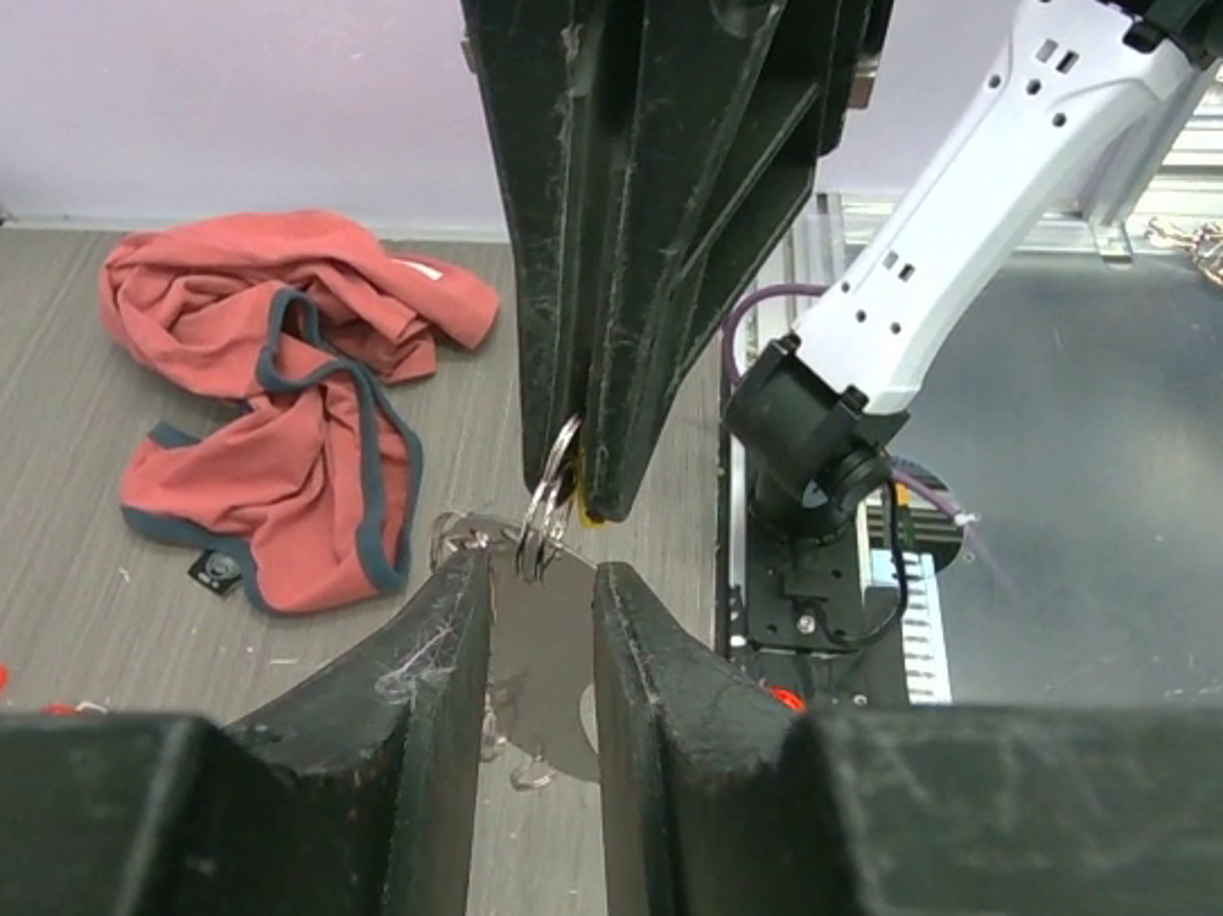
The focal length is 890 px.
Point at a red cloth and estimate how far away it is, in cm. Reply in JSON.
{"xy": [303, 488], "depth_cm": 59.3}
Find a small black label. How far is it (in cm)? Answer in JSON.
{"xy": [217, 571], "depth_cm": 58.3}
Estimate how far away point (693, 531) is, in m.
0.581
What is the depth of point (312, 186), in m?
0.786
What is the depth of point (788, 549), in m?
0.557
